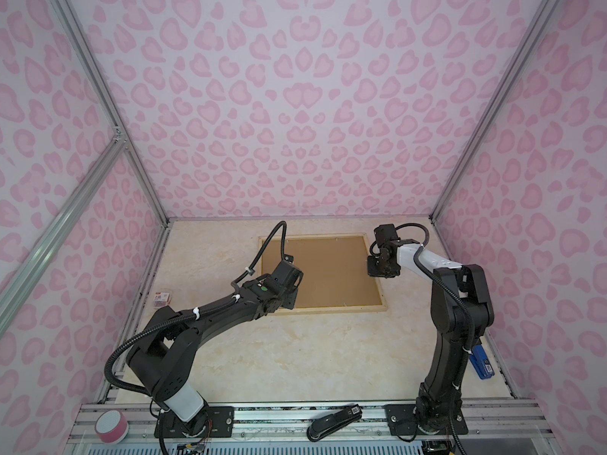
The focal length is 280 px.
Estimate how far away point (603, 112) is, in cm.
61.7
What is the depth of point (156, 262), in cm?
111.2
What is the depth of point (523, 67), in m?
0.79
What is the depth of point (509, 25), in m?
0.75
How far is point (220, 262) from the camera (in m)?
1.08
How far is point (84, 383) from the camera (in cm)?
79.3
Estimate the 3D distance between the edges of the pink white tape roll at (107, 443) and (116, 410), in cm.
7.1
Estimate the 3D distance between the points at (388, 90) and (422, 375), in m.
0.86
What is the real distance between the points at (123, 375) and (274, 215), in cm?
78.6
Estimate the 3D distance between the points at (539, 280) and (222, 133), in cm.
104.6
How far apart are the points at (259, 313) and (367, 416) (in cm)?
43.3
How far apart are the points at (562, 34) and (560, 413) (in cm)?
94.5
